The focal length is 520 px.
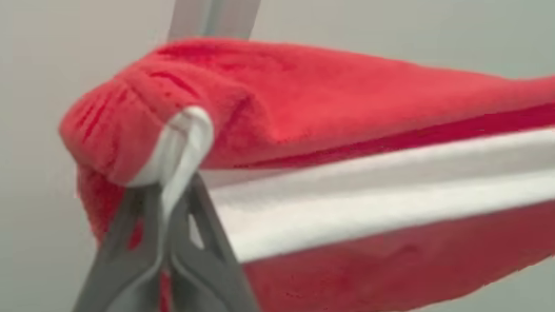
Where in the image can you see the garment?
(420, 109)

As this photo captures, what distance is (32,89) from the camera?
34.2 cm

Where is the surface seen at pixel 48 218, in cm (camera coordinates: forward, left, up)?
(39.6, 18.7, -5.2)

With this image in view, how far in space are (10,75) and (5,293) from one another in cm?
20.4

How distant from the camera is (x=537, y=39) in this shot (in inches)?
22.23

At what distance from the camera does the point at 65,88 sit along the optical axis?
1.160 feet

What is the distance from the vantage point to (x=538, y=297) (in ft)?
2.665

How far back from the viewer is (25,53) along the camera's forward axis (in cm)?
32.8

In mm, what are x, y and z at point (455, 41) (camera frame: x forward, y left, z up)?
(517, -157, 104)

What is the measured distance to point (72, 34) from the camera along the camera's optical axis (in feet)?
1.112

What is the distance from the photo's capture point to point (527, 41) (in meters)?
0.559

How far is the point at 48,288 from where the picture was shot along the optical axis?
0.429 metres

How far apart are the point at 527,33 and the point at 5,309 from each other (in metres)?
0.554
